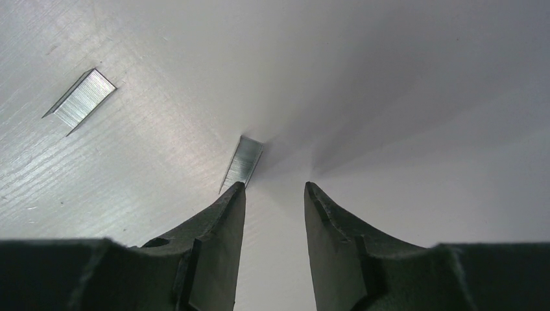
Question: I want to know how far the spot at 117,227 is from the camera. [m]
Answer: 0.173 m.

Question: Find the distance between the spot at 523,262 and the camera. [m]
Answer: 0.032 m.

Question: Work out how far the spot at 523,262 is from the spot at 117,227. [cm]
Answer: 19.3 cm.

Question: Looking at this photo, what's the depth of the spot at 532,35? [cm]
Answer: 12.2 cm.

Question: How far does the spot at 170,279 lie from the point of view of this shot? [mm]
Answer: 49 mm.

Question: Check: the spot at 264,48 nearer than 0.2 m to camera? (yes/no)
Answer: Yes.

